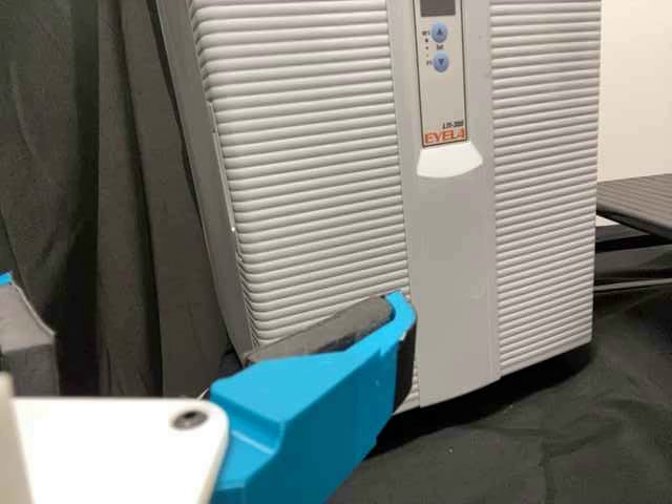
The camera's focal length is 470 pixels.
the pale crescent at (449, 161) depth (inches) ... 12.9
the point at (155, 261) camera range (inches) ... 22.6
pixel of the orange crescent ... not in view
button panel in frame ... 1
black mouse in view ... 0
